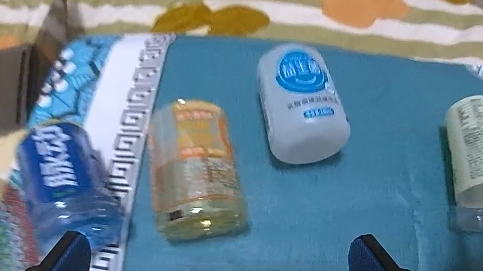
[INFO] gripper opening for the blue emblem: 3.7 cm
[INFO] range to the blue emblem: 20.7 cm
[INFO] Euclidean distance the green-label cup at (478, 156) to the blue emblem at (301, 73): 16.1 cm
